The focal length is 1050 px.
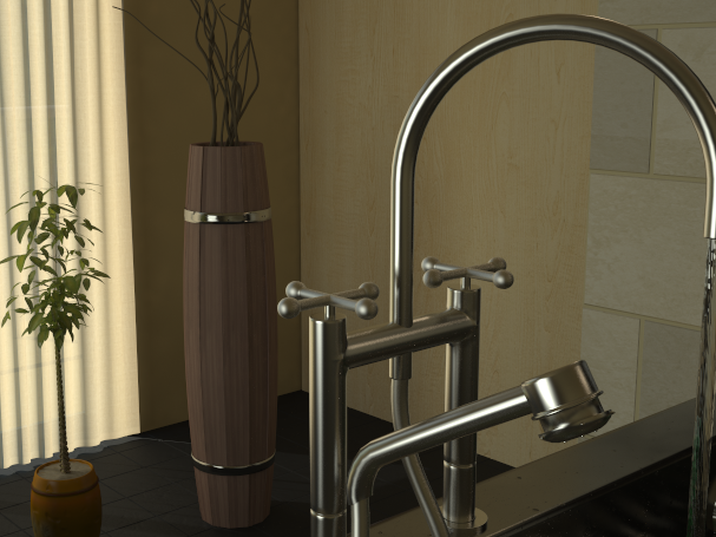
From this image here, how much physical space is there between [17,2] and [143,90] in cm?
48

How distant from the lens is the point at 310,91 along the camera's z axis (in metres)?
3.53

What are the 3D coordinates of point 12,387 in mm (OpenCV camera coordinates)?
(-1001, 346, 2962)

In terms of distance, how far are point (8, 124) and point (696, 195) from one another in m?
1.78

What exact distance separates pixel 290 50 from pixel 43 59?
3.05ft

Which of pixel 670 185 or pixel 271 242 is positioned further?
pixel 271 242

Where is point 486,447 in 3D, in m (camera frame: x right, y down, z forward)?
(0.38, 0.54, 3.17)

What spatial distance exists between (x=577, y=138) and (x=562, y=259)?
0.33 m

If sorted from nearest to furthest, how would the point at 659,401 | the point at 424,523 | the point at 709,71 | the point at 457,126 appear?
the point at 424,523 → the point at 709,71 → the point at 659,401 → the point at 457,126

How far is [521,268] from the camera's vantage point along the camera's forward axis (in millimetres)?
2981

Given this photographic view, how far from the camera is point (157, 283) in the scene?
3293mm

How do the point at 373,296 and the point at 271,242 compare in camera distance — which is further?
the point at 271,242

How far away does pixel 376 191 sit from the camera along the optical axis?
3364 millimetres

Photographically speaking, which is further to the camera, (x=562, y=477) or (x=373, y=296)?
(x=562, y=477)

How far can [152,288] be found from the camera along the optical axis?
10.8 feet

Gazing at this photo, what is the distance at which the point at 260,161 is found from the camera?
2534 millimetres

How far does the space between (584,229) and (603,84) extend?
57 centimetres

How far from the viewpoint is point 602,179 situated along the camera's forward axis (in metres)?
2.37

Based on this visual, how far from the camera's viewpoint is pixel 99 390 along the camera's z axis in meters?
3.17

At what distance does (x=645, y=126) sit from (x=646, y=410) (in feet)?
2.03

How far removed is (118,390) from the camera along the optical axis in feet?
10.5

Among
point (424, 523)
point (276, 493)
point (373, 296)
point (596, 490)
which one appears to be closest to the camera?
point (373, 296)

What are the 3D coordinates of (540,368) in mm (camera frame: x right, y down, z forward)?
(510, 281, 2981)
